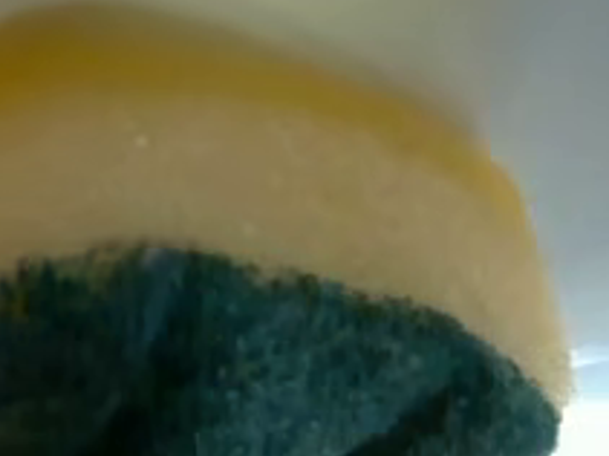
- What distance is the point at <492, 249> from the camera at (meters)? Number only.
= 0.094
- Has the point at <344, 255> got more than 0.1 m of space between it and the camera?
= No
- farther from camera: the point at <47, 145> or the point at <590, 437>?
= point at <590, 437>
